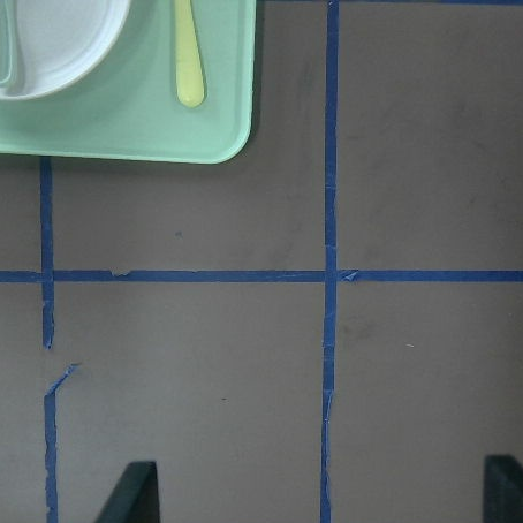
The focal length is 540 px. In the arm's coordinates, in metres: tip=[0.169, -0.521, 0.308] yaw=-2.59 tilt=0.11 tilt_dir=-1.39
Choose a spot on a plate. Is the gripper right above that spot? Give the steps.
Plate: pixel (66, 35)
Going straight down, the gripper lands at: (281, 343)
Error right in the image: about -0.173 m
Error up in the image: about 0.264 m
Image right, in the arm's axes = (cos(yaw), sin(yaw)) = (cos(-2.59), sin(-2.59)) = (-0.852, -0.524)
Image up, in the arm's axes = (-sin(yaw), cos(yaw)) = (0.524, -0.852)
Move = error right * image right + error up * image up = -0.173 * (-0.852, -0.524) + 0.264 * (0.524, -0.852) = (0.286, -0.134) m
Goal = tip + move = (0.169, -0.521) + (0.286, -0.134) = (0.455, -0.655) m
Length of the move = sqrt(0.286^2 + (-0.134)^2) = 0.316 m
Lined up (within 0.02 m)? 0.316 >= 0.02, so no
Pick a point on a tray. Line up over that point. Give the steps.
Tray: pixel (122, 114)
Going straight down, the gripper lands at: (281, 343)
Error right in the image: about -0.129 m
Error up in the image: about 0.198 m
Image right, in the arm's axes = (cos(yaw), sin(yaw)) = (cos(-2.59), sin(-2.59)) = (-0.852, -0.524)
Image up, in the arm's axes = (-sin(yaw), cos(yaw)) = (0.524, -0.852)
Move = error right * image right + error up * image up = -0.129 * (-0.852, -0.524) + 0.198 * (0.524, -0.852) = (0.214, -0.101) m
Goal = tip + move = (0.169, -0.521) + (0.214, -0.101) = (0.383, -0.622) m
Length of the move = sqrt(0.214^2 + (-0.101)^2) = 0.237 m
Lined up before the move (within 0.02 m)? 0.237 >= 0.02, so no
